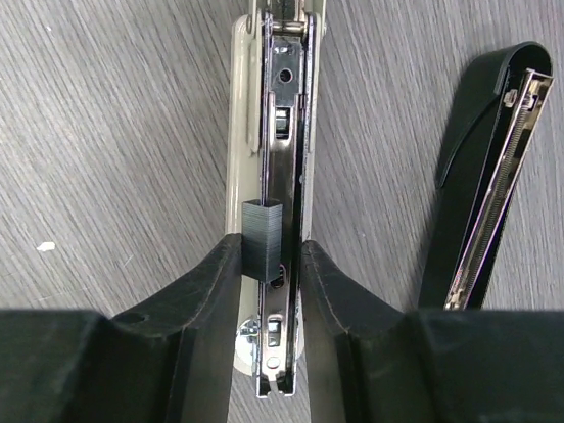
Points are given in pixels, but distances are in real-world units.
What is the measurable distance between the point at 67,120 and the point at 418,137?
14.6 cm

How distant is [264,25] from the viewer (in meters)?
0.129

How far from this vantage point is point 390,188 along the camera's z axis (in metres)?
0.187

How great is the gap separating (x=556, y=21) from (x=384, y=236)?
131 millimetres

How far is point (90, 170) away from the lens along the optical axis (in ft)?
0.483

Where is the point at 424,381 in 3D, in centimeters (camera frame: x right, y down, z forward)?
(1.2, 1.5, 3.5)

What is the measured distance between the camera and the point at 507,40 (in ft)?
0.598

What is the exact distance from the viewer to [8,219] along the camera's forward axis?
14.4cm

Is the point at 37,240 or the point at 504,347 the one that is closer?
the point at 504,347

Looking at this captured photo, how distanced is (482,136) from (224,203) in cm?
11.2

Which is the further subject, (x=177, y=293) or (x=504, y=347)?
(x=177, y=293)

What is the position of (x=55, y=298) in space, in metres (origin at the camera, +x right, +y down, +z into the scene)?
(-0.089, 0.034, 0.157)

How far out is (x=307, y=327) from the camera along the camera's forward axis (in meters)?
0.111

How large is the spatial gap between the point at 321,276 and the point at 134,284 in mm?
95

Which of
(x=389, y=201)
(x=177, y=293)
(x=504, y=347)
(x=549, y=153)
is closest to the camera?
(x=504, y=347)

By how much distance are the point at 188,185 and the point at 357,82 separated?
8.2cm

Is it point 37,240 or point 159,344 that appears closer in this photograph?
point 159,344

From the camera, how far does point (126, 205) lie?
0.507 feet

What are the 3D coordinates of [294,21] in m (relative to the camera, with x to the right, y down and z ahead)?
(0.004, -0.064, 0.132)

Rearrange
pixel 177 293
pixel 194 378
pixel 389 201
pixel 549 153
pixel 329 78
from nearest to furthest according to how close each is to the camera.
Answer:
pixel 194 378
pixel 177 293
pixel 329 78
pixel 389 201
pixel 549 153

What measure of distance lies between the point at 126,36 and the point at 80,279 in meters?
0.094

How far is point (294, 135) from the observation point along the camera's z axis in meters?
0.137

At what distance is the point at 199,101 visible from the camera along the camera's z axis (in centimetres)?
15.1
